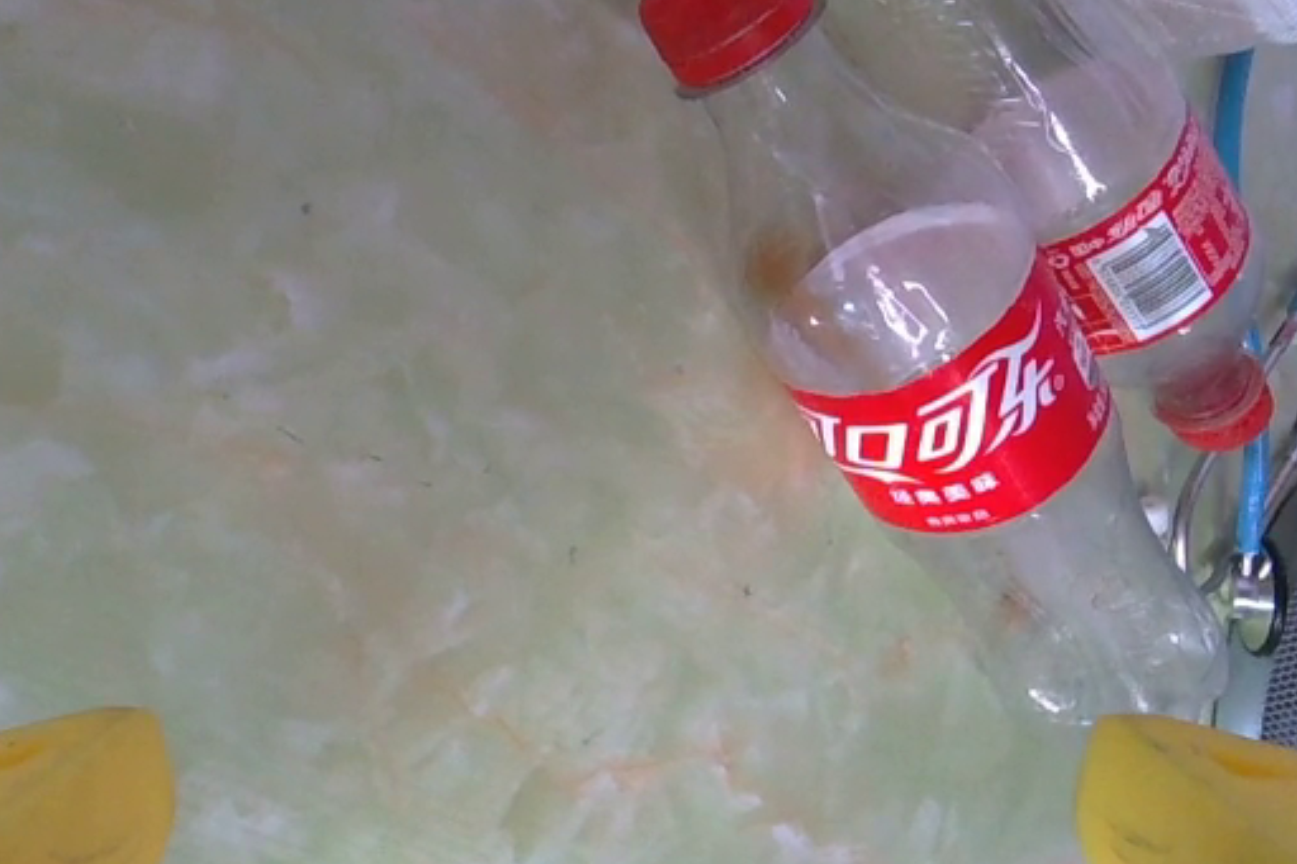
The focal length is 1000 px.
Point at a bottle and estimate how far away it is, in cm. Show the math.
Position in the image: (890, 282)
Edges: (797, 405), (1053, 277)
Apparent size = sqrt((1053 - 797)**2 + (405 - 277)**2) = 286 px
True size ~ 5.8 cm
Depth = focal length * true size / apparent size = 1000 * 5.8 / 286 = 20.3 cm
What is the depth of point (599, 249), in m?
0.211
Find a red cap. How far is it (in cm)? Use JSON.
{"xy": [730, 3], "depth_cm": 17.4}
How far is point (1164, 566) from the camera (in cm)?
25.1
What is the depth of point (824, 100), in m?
0.189
